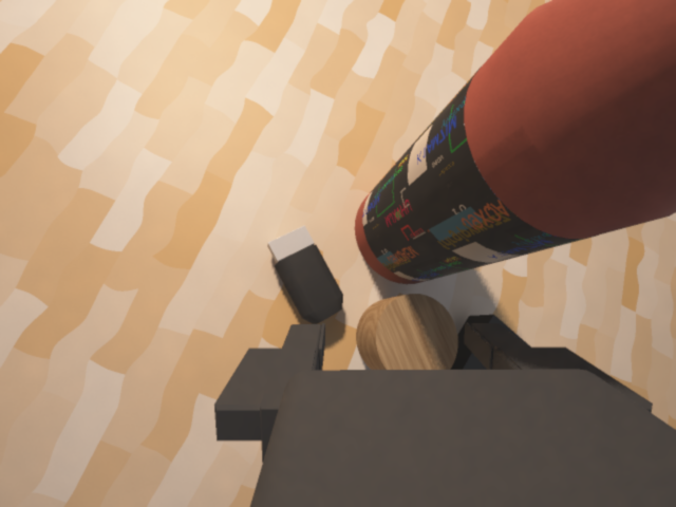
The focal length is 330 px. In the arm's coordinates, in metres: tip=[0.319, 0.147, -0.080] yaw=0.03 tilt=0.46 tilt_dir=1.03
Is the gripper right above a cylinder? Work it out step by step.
Cylinder: pixel (407, 334)
Going straight down, the gripper lands at: (387, 332)
Offset right in the picture ≈ 0.009 m
Offset up in the picture ≈ -0.001 m
Picture right, in the arm's axes = (cos(yaw), sin(yaw)) = (cos(0.03), sin(0.03)) = (1.000, 0.030)
Picture up, in the arm's axes = (-sin(yaw), cos(yaw)) = (-0.030, 1.000)
Move = offset right * picture right + offset up * picture up = 0.009 * (1.000, 0.030) + (-0.001) * (-0.030, 1.000) = (0.009, -0.001) m
New position = tip + move = (0.319, 0.147) + (0.009, -0.001) = (0.328, 0.146) m
Length of the move = sqrt(0.009^2 + (-0.001)^2) = 0.009 m
Lined up (within 0.02 m)? 0.009 < 0.02, so yes
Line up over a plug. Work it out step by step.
Plug: pixel (306, 276)
Going straight down, the gripper lands at: (387, 332)
Offset right in the picture ≈ -0.036 m
Offset up in the picture ≈ 0.026 m
Picture right, in the arm's axes = (cos(yaw), sin(yaw)) = (cos(0.03), sin(0.03)) = (1.000, 0.030)
Picture up, in the arm's axes = (-sin(yaw), cos(yaw)) = (-0.030, 1.000)
Move = offset right * picture right + offset up * picture up = -0.036 * (1.000, 0.030) + 0.026 * (-0.030, 1.000) = (-0.037, 0.025) m
New position = tip + move = (0.319, 0.147) + (-0.037, 0.025) = (0.282, 0.172) m
Length of the move = sqrt((-0.037)^2 + 0.025^2) = 0.045 m
Lined up before the move (within 0.02 m)? 0.045 >= 0.02, so no
